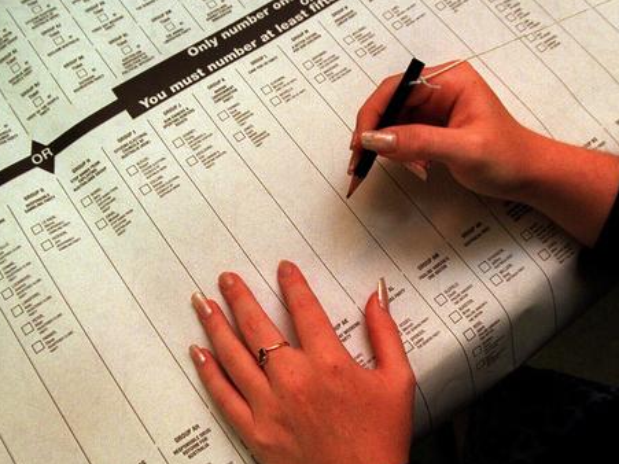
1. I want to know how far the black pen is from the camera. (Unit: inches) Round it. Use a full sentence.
The range from the camera to the black pen is 18 inches.
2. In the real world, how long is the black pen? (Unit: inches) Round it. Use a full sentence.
The object referred to as the black pen is roughly 4 inches long.
